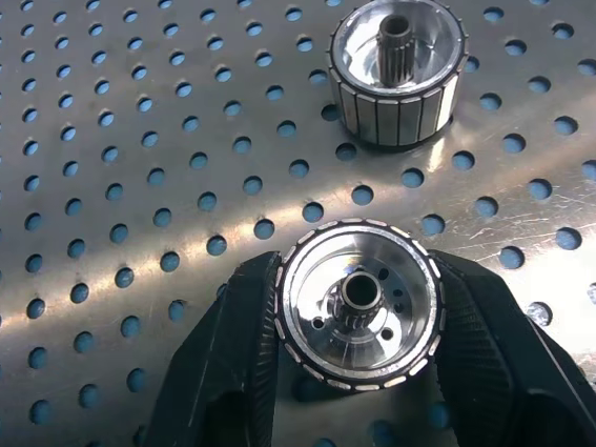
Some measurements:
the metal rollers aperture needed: 3.4 centimetres.
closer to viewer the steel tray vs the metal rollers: The metal rollers.
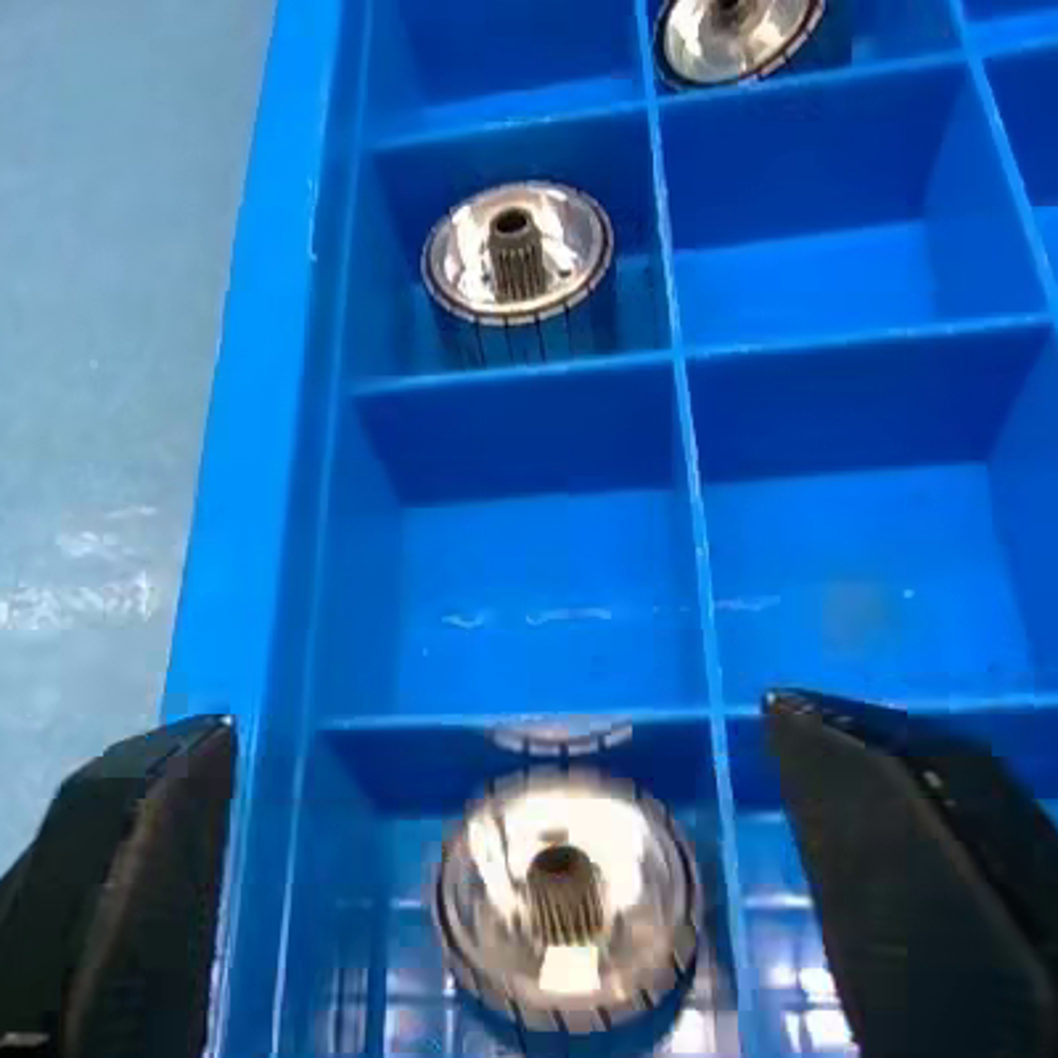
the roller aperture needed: 3.6 centimetres.
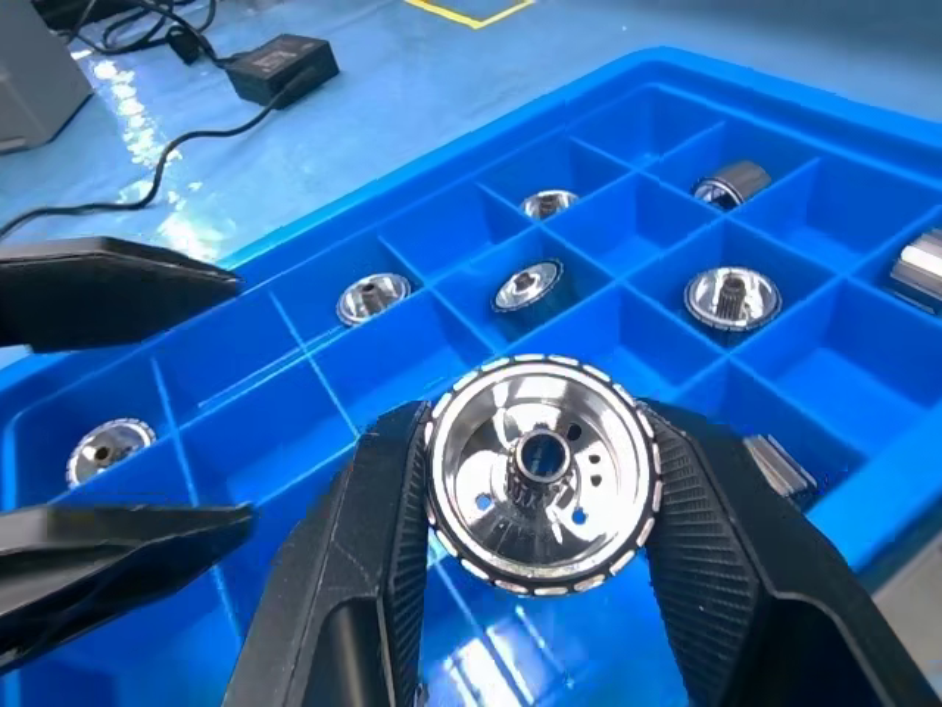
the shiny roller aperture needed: 3.5 centimetres.
